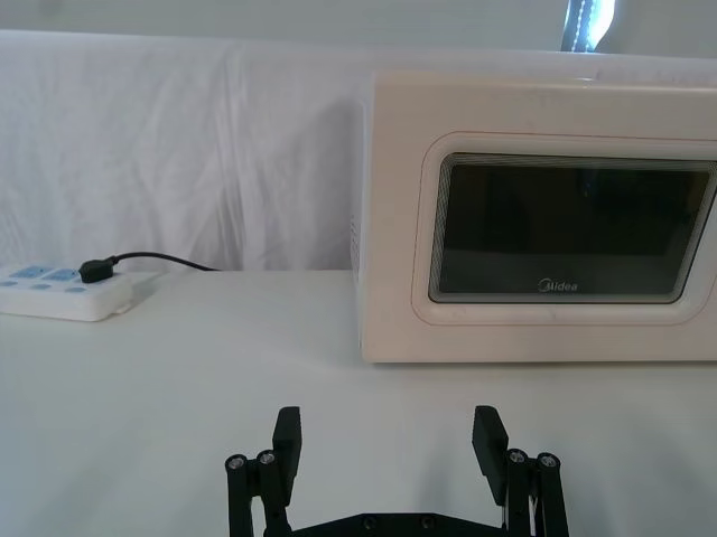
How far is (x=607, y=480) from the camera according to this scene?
29.2 cm

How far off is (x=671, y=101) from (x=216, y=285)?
503 millimetres

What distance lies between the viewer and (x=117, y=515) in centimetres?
25.6

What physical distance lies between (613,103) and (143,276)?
55.8cm

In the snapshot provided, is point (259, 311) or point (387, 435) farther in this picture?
point (259, 311)

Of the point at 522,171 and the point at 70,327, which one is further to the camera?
the point at 70,327

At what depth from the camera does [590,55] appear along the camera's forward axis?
63.4 cm

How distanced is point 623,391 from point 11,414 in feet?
1.626

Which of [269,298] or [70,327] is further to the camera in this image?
[269,298]

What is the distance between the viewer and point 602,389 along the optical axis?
38.6 cm

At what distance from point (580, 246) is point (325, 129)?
0.389 m

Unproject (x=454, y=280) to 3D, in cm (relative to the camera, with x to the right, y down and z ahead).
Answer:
(7.8, 1.0, 37.9)

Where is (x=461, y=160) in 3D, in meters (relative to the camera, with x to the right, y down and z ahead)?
(0.074, -0.082, 0.336)

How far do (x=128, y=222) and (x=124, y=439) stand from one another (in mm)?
430

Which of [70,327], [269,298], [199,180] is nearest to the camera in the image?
[70,327]

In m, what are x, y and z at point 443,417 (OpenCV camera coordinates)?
(0.063, 0.117, 0.348)

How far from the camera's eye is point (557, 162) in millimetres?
341

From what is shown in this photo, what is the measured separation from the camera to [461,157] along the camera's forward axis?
0.335m

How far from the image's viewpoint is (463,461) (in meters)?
0.306

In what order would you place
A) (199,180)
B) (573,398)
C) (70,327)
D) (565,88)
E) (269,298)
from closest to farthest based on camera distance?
(565,88) < (573,398) < (70,327) < (269,298) < (199,180)

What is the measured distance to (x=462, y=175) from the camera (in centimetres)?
34.2

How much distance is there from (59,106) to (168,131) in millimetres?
143

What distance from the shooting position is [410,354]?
40.1 centimetres
